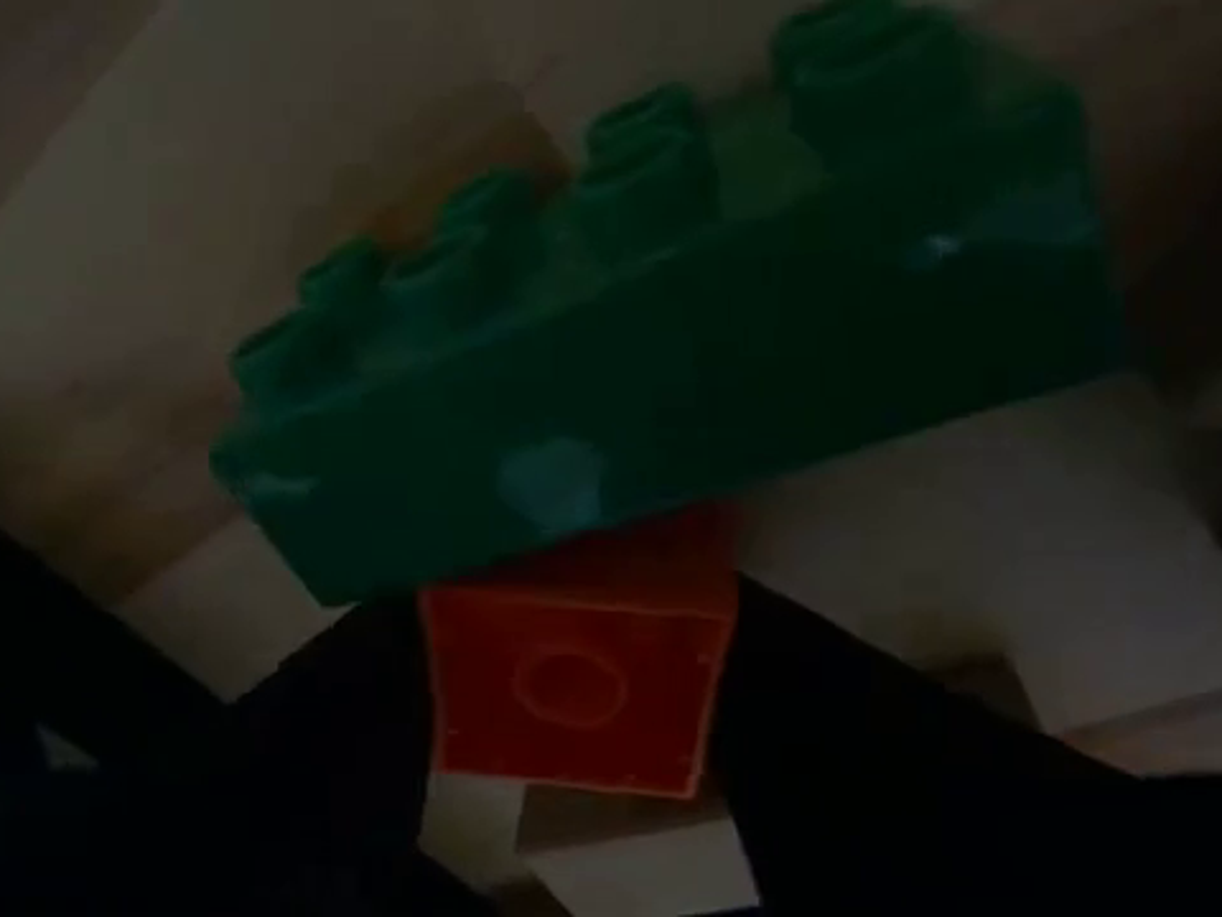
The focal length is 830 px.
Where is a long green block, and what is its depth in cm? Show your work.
Position in the image: (670, 322)
Opposite edges: (238, 415), (1091, 148)
Apparent size = √((1091 − 238)² + (415 − 148)²) = 894 px
Real size ≈ 6.1 cm
Distance from the camera = focal length × real size ÷ apparent size = 830 × 6.1 ÷ 894 = 5.7 cm
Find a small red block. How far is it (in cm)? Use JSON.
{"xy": [568, 676], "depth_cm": 8.9}
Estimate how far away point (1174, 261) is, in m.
0.075
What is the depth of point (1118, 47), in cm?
6.8
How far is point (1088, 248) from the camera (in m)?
0.048
